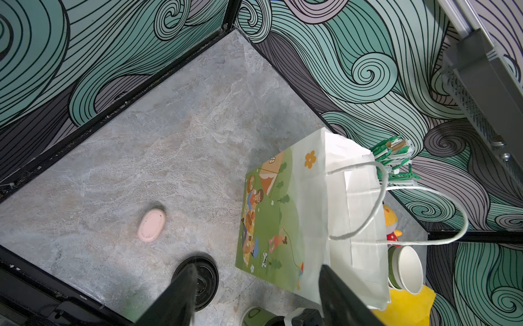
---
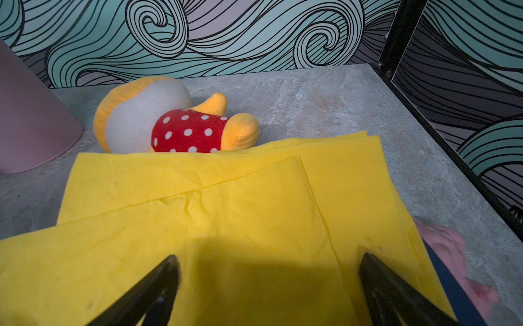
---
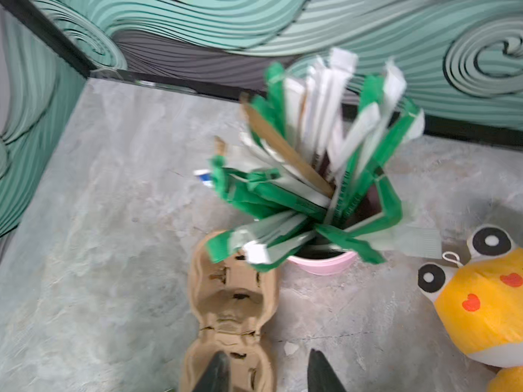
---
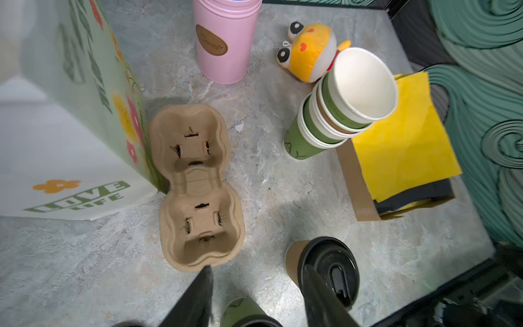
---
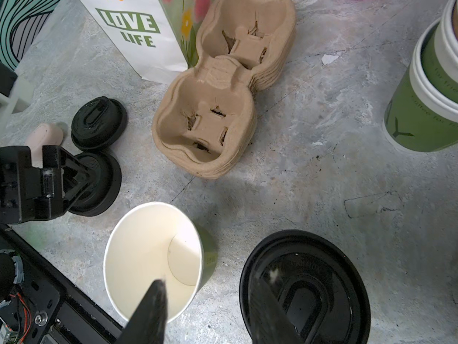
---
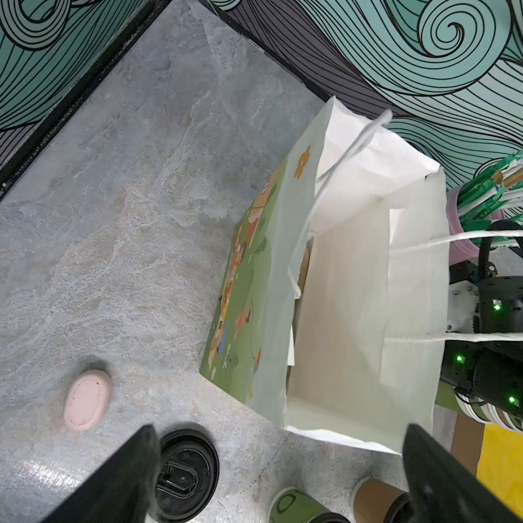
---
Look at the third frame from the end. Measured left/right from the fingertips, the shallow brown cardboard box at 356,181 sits 19.9 cm to the right.
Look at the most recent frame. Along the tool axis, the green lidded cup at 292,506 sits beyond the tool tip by 13.4 cm.
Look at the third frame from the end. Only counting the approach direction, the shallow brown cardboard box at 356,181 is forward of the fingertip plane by 24.8 cm.
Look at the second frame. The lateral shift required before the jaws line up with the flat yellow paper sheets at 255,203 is 0.7 cm to the left.
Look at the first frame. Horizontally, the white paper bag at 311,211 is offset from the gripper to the right.
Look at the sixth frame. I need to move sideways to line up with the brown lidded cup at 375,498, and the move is 13.2 cm to the right.
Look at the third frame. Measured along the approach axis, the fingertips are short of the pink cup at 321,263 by 9.7 cm.
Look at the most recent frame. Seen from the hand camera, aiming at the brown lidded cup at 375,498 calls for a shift down.
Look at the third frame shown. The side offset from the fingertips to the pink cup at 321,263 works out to 4.4 cm to the right.
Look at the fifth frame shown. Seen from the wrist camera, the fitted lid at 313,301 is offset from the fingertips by 7.3 cm to the right.
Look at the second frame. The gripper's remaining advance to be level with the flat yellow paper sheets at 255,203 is 2.8 cm.
